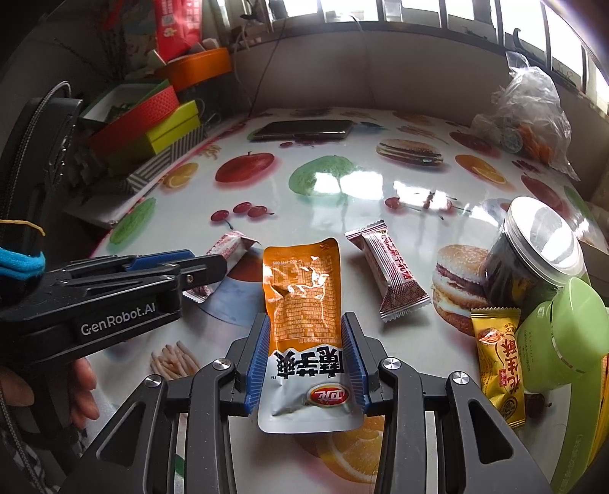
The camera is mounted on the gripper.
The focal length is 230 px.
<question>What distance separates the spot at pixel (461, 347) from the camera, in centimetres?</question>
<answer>Approximately 11.2 centimetres.</answer>
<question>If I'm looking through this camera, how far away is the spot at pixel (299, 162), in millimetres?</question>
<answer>277 millimetres or so.</answer>
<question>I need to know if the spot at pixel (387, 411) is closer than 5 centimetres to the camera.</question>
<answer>No</answer>
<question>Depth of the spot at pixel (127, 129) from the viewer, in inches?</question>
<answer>Roughly 10.8 inches from the viewpoint.</answer>
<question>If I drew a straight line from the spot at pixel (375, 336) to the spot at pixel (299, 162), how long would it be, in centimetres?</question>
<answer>That's roughly 22.9 centimetres.</answer>
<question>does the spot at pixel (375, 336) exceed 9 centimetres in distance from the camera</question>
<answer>Yes</answer>
